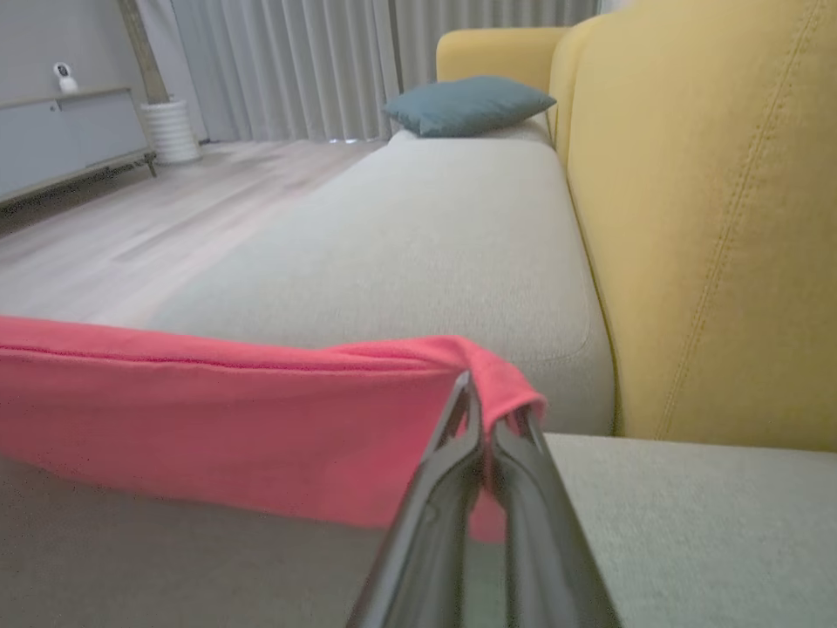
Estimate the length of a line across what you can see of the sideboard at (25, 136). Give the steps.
Real span ≈ 37.6 cm
Endpoints: (18, 103), (39, 192)
Span in pixels = sqrt((39 - 18)^2 + (192 - 103)^2) = 91 px
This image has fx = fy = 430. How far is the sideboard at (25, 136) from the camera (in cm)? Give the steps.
Depth = focal length * real span / span in pixels = 430 * 37.6 / 91 = 177.7 cm
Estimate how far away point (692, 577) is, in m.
0.21
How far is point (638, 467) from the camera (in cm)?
27.6
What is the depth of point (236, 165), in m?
2.73
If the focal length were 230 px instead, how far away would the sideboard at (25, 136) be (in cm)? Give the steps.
Depth = focal length * real span / span in pixels = 230 * 37.6 / 91 = 95.0 cm
